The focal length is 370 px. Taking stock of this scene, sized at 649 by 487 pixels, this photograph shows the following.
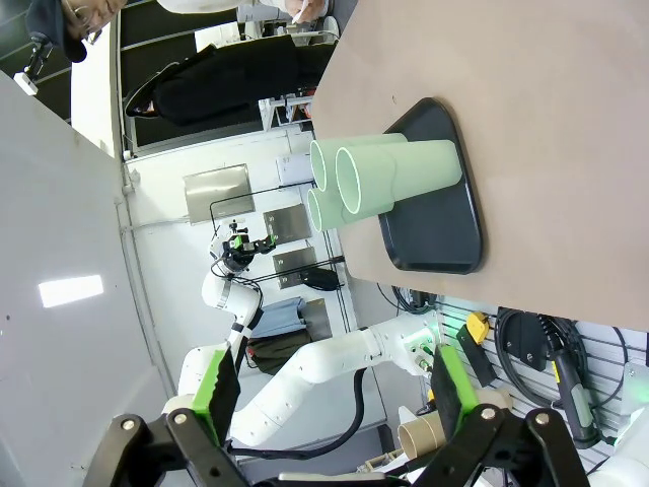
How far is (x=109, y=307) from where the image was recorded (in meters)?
2.95

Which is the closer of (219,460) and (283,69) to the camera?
(219,460)

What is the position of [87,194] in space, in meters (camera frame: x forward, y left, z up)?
(2.875, 2.207, 0.579)

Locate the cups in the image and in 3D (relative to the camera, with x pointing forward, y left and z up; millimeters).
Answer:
(410, 170), at (442, -104, 107)

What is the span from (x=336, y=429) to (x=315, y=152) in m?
4.31

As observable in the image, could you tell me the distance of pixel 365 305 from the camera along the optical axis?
4093mm

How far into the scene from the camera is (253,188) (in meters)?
4.28

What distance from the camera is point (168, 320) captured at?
401.1cm

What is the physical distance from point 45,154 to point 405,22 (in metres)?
2.79

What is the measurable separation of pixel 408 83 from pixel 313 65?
202.5cm

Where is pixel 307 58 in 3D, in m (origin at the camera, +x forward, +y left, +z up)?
(2.240, 0.127, 1.341)

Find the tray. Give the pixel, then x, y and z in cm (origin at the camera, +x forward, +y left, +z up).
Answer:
(436,222), at (57.9, -17.9, 5.6)

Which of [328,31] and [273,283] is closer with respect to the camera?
[328,31]

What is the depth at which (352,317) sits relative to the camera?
14.805ft

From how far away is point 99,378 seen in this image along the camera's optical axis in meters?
2.41

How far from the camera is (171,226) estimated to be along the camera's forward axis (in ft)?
13.32

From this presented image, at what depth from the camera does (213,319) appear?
4.12m

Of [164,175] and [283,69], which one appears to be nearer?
[283,69]

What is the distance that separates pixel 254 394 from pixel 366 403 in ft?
4.60
